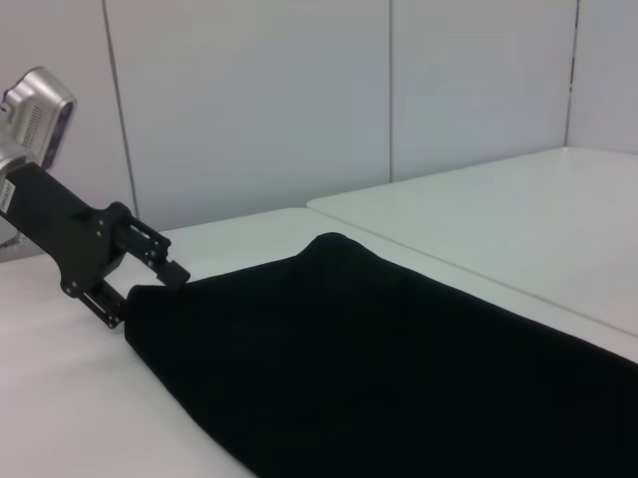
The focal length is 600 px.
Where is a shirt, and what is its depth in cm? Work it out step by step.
Location: (399, 369)
Edge pixels: (139, 355), (616, 355)
Apparent span = 616 - 139 = 477 px
Physical span: about 34.6 cm
Depth = focal length * physical span / apparent span = 600 * 34.6 / 477 = 43.5 cm
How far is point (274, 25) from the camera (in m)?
0.823
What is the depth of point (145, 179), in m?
0.809
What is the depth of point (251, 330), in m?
0.487
